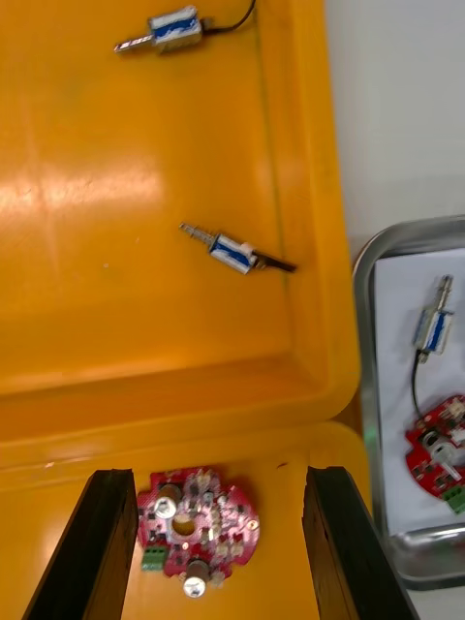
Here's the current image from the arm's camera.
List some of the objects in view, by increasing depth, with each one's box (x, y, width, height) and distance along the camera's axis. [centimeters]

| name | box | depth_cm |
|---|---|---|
| white paper sheet | [375, 249, 90, 285] | 26.1 |
| yellow plastic tray | [0, 0, 358, 468] | 26.2 |
| red circuit board | [138, 468, 122, 113] | 26.9 |
| red circuit board | [405, 395, 60, 104] | 27.1 |
| metal tray | [354, 216, 111, 374] | 27.8 |
| yellow plastic tray | [0, 422, 369, 198] | 29.3 |

